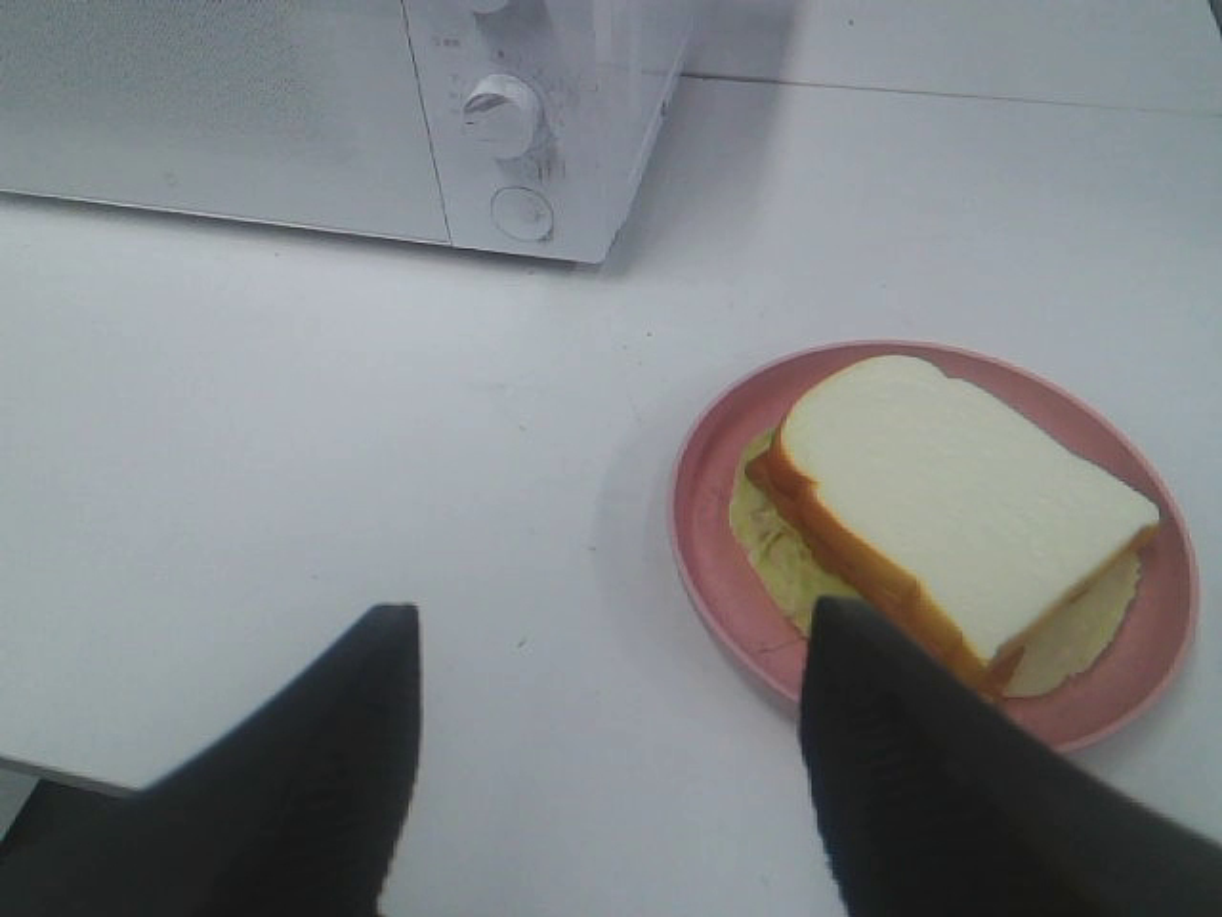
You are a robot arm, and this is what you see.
Ignore everything else; how wide is the round button at 520,209 (inches)? -> 1.4 inches
Distance from the white microwave at 489,125 to the round button at 520,209 (inches)? -> 2.5 inches
What is the distance between the camera and the round button at 520,209 (inches)? -> 20.6 inches
What's the camera's distance to the pink plate (inches)? -> 14.0 inches
